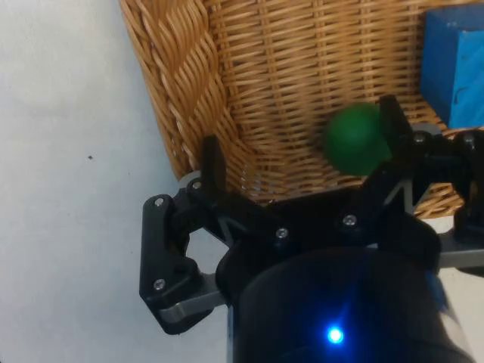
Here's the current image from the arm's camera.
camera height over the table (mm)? The camera is at 285 mm.
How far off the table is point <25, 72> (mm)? Its height is 0 mm.
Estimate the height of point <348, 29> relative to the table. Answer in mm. Its height is 17 mm.
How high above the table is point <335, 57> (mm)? It's 17 mm up.
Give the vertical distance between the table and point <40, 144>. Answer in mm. Its height is 0 mm.
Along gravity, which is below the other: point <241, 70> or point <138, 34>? It's point <241, 70>.
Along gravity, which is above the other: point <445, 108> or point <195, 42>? Point <445, 108> is higher.
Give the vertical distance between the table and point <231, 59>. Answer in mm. Its height is 17 mm.
